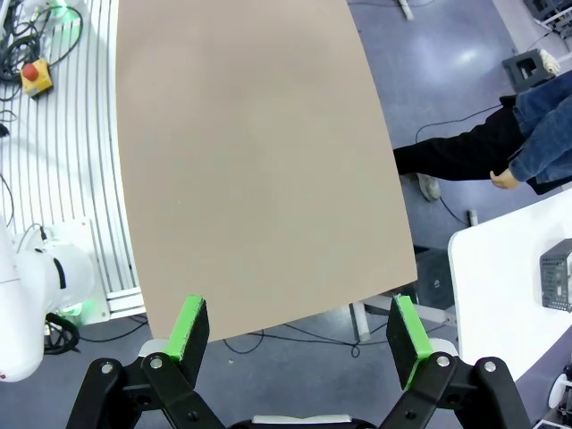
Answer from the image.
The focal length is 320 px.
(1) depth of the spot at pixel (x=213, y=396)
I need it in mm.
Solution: 1414mm
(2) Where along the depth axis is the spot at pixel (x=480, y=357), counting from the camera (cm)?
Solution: 78.9cm
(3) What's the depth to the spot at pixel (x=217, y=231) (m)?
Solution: 0.609m
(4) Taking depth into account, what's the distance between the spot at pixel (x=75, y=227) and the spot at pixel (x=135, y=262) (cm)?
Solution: 23.0cm
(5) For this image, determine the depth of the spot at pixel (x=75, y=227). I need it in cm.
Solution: 64.1cm
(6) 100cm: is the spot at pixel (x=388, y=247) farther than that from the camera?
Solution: no
